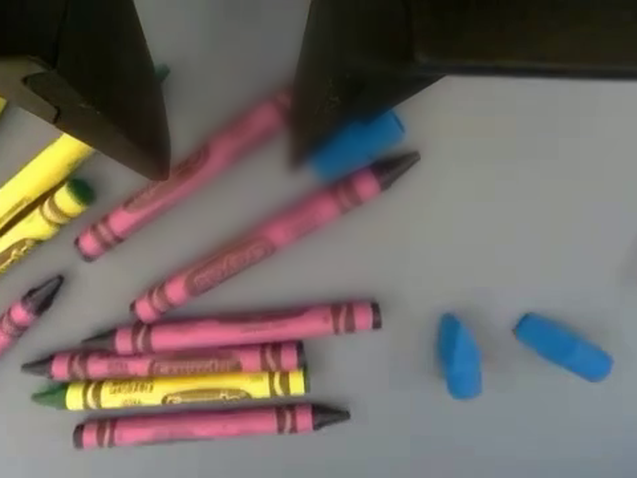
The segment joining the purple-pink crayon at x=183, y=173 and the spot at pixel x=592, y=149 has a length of 10.8 centimetres.
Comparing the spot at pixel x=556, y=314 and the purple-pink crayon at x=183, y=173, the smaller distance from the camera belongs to the purple-pink crayon at x=183, y=173.
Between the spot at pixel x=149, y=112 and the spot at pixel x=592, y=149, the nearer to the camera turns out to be the spot at pixel x=149, y=112.
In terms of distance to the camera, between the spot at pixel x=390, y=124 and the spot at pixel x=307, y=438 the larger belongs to the spot at pixel x=307, y=438.
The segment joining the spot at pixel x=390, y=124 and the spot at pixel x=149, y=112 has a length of 5.6 centimetres.
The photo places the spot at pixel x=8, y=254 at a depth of 11.6 centimetres.
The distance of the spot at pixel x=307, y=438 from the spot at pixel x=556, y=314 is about 8.9 centimetres.
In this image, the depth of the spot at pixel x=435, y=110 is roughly 11.3 centimetres.
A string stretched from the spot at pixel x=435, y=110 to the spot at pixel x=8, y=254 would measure 12.5 centimetres.
